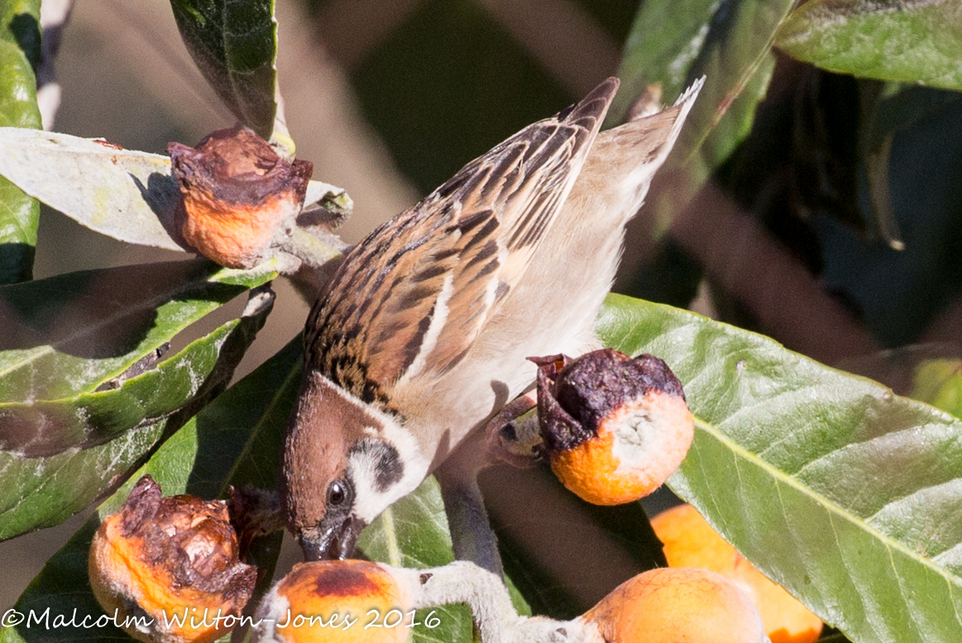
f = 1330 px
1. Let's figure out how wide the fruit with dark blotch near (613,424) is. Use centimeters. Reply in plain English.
In reality, the fruit with dark blotch near (613,424) is 3.1 centimeters wide.
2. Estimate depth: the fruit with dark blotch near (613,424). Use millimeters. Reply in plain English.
The distance between the lens and the fruit with dark blotch near (613,424) is 264 millimeters.
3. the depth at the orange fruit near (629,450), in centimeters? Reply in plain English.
The orange fruit near (629,450) has a depth from the camera of 26.5 centimeters.
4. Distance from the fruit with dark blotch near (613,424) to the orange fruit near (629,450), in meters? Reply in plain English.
The distance from the orange fruit near (629,450) to the fruit with dark blotch near (613,424) is 0.006 meters.
